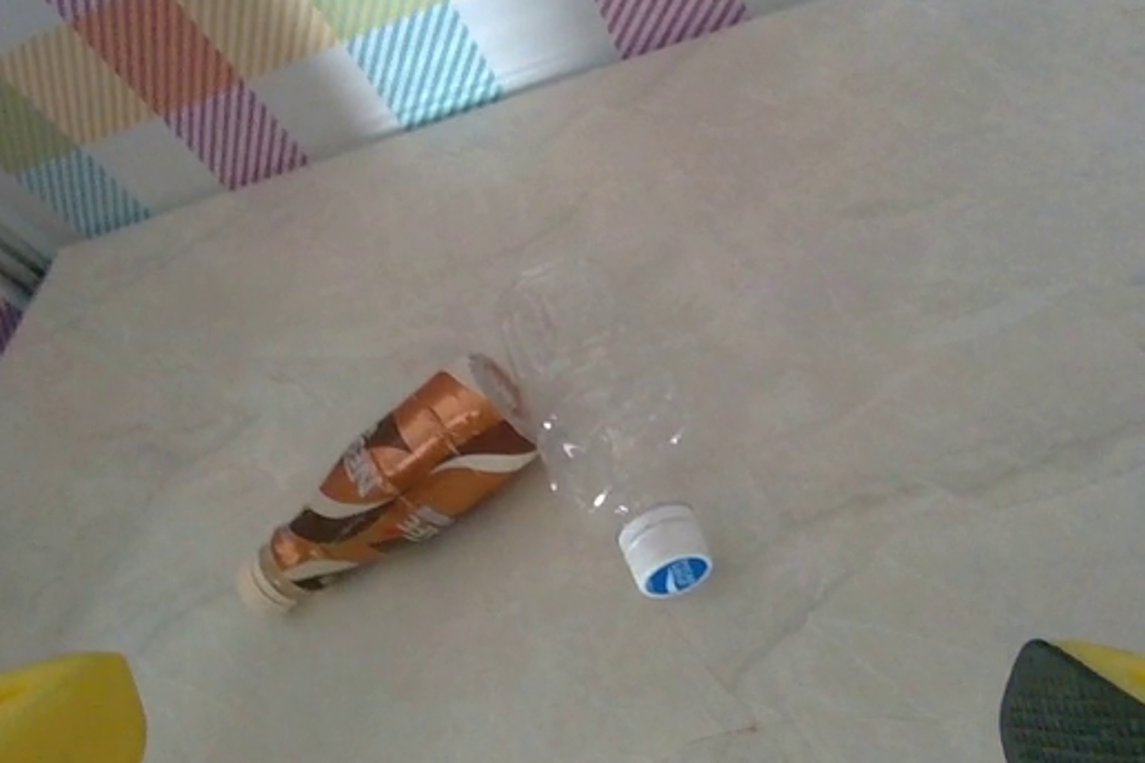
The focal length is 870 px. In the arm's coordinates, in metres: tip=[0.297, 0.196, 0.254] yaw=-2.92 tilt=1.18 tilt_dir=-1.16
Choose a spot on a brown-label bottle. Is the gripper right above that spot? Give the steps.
Brown-label bottle: at (391, 484)
Spot straight below the gripper: below the image
Gap right in the image ≈ -0.168 m
Gap up in the image ≈ 0.169 m
Image right, in the arm's axes = (cos(yaw), sin(yaw)) = (cos(-2.92), sin(-2.92)) = (-0.976, -0.220)
Image up, in the arm's axes = (-sin(yaw), cos(yaw)) = (0.220, -0.976)
Move = gap right · image right + gap up · image up = -0.168 · (-0.976, -0.220) + 0.169 · (0.220, -0.976) = (0.201, -0.128) m
Goal = tip + move = (0.297, 0.196) + (0.201, -0.128) = (0.498, 0.068) m
Length of the move = √(0.201² + (-0.128)²) = 0.238 m
Lined up (within 0.02 m)? 0.238 ≥ 0.02, so no
